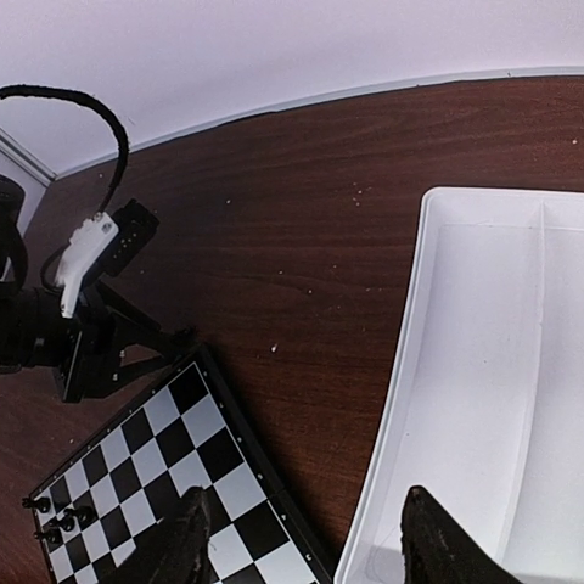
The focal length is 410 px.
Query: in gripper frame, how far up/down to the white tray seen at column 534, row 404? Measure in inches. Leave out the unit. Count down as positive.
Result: +2.6
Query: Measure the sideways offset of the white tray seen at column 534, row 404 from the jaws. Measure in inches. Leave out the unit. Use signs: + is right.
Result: +5.6
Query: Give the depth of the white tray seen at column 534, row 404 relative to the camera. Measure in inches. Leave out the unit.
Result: 8.6
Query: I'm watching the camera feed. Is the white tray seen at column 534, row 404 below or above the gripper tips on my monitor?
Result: above
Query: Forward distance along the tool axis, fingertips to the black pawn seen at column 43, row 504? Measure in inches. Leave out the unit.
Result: 5.6
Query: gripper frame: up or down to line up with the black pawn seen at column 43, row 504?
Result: down
